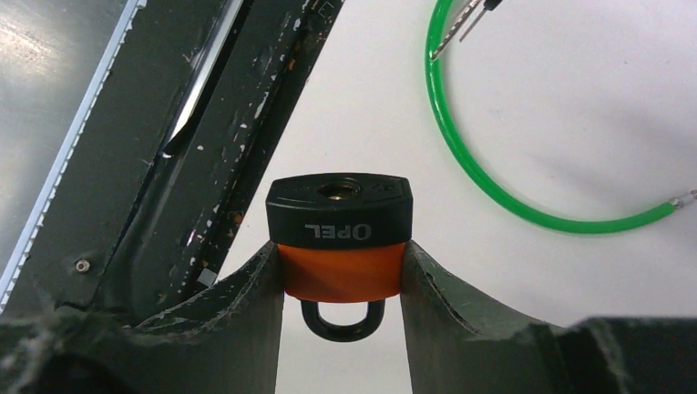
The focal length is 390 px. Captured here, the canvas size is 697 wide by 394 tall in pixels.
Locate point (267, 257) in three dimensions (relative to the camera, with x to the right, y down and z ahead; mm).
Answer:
(-25, 19, 122)

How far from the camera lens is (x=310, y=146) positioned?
0.327m

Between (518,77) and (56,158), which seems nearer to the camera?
(56,158)

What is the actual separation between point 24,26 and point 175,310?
1.106ft

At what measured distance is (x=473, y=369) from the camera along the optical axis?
61 millimetres

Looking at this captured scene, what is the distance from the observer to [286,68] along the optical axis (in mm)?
327

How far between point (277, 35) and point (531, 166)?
0.245 metres

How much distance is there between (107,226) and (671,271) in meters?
0.496

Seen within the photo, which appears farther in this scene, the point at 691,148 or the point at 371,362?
the point at 691,148

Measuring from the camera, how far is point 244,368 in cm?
8.4

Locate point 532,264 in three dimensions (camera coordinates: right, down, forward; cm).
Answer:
(16.4, 6.0, 34.9)

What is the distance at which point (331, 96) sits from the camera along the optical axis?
329 mm

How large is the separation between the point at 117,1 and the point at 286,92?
147 mm

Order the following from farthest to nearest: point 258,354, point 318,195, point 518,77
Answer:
point 518,77 > point 318,195 > point 258,354

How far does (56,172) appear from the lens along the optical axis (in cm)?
30.0

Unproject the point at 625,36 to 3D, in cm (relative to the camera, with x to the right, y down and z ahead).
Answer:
(25.2, -14.6, 35.8)

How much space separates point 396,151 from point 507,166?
0.327 ft

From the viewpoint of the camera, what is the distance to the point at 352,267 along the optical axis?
0.414 ft

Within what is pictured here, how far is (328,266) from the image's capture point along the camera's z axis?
0.126m

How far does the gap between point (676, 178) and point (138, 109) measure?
1.561 feet

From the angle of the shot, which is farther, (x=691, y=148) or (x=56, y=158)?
(x=691, y=148)

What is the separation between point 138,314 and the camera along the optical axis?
0.309 m

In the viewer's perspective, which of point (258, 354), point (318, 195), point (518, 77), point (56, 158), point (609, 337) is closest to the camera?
point (609, 337)
